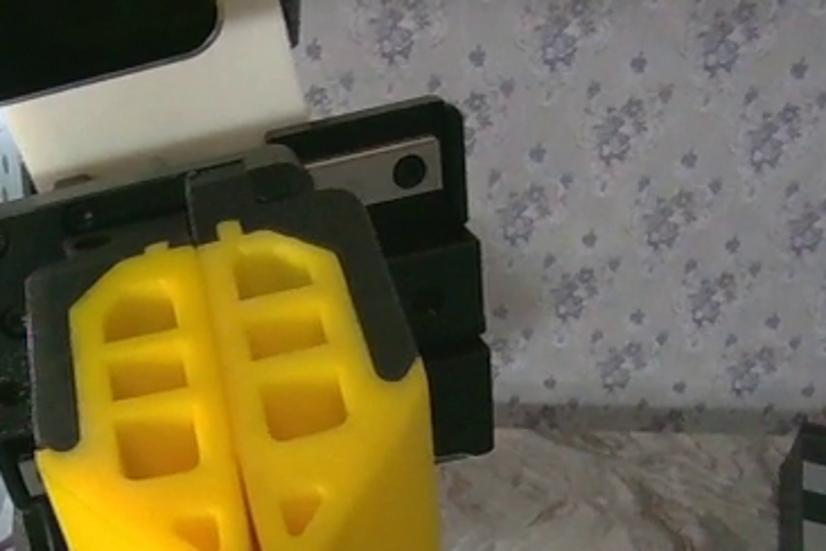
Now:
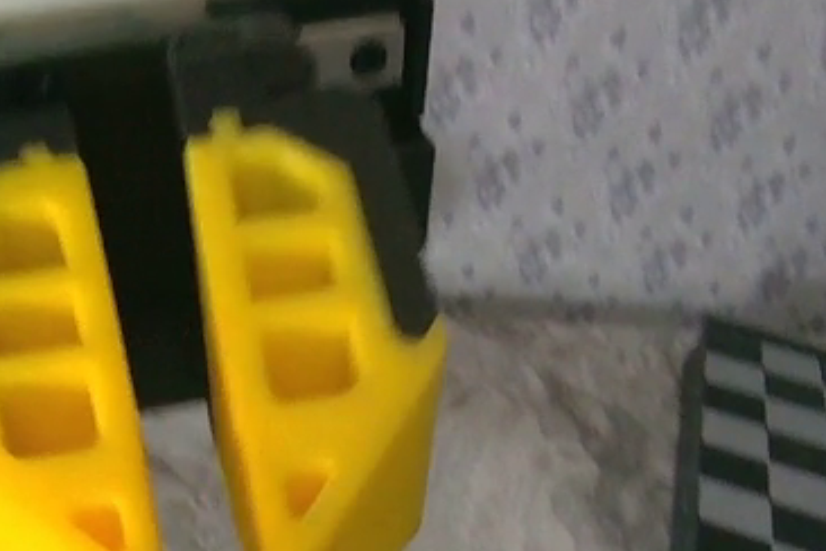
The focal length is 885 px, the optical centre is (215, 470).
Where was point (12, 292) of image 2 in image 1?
moved
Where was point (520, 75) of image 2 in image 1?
[591, 197]
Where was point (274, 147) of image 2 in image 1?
moved
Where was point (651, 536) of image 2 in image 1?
out of view
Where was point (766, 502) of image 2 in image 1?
out of view
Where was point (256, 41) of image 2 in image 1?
moved
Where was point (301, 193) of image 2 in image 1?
moved
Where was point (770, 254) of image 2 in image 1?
out of view
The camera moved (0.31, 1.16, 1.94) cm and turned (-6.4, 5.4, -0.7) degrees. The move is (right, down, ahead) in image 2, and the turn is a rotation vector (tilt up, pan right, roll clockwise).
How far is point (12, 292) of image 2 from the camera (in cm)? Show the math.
Match in image 1: it moved, so can't triangulate
Depth by eye ≈ 10.4 cm
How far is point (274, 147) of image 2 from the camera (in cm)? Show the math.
Match in image 1: it moved, so can't triangulate
Depth by eye ≈ 11.4 cm
